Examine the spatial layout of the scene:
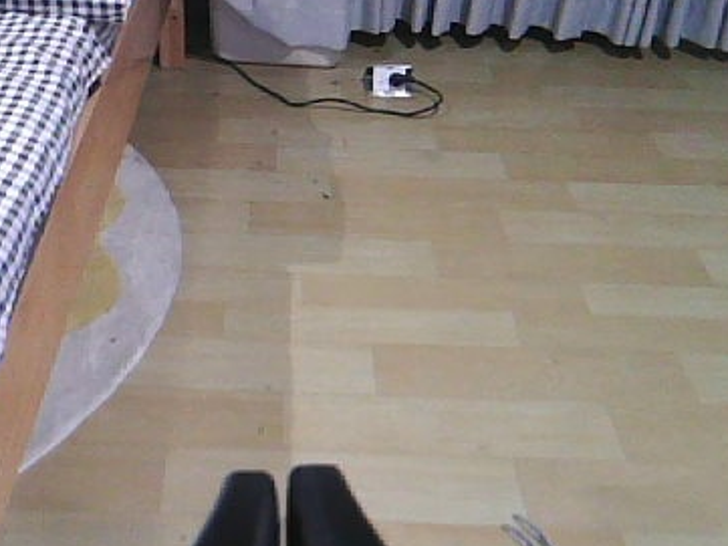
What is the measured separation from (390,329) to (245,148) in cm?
69.4

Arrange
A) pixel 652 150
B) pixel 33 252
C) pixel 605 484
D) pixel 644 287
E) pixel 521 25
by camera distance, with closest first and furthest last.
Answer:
pixel 33 252, pixel 605 484, pixel 644 287, pixel 652 150, pixel 521 25

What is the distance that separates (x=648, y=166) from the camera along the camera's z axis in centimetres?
225.9

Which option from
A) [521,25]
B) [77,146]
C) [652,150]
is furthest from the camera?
[521,25]

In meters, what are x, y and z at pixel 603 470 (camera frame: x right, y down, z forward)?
(0.339, 0.282, 1.456)

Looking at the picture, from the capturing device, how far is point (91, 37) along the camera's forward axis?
4.608ft

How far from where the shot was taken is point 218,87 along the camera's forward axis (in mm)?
2450

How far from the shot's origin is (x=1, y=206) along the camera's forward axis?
986mm

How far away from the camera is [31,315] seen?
1028 millimetres

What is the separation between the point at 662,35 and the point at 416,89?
0.733 m

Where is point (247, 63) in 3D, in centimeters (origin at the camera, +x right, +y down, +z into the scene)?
(-30.3, -54.5, 258.7)

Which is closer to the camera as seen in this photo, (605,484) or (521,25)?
(605,484)

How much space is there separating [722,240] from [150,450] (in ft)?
3.989

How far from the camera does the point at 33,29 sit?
4.427 feet

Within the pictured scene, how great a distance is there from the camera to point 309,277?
179.3 centimetres

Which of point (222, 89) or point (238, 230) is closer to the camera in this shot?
point (238, 230)

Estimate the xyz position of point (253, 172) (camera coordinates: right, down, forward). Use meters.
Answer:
(-0.234, -0.213, 2.100)

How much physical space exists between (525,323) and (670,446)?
32.7 cm

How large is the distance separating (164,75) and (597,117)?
1063 millimetres

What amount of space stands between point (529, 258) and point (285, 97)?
828 mm

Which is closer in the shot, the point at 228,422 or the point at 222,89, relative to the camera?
the point at 228,422

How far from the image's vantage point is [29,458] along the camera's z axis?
52.69 inches

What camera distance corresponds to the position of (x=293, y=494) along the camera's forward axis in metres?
0.113
